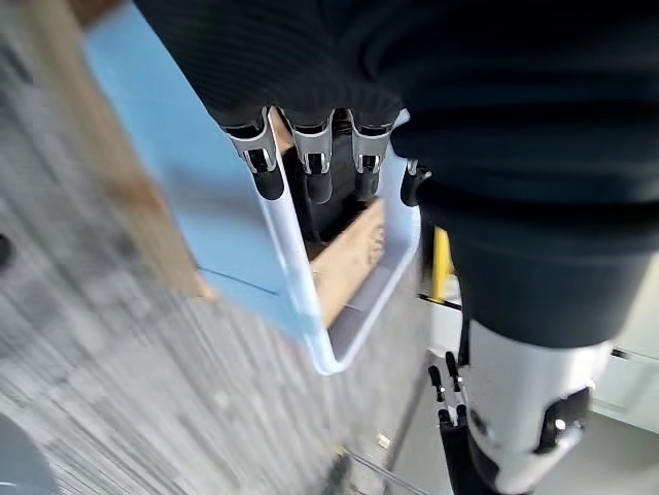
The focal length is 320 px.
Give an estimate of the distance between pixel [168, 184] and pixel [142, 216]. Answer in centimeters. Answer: 13.8 centimeters
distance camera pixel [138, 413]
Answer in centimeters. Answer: 71.4 centimeters
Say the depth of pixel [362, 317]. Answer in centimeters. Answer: 56.4 centimeters
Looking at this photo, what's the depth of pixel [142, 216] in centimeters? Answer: 55.6 centimeters
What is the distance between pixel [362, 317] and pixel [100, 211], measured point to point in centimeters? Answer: 48.6 centimeters
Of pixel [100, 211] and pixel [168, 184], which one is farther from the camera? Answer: Pixel [100, 211]
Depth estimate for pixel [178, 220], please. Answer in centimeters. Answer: 50.2 centimeters
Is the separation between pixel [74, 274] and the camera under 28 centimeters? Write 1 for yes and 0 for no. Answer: 0
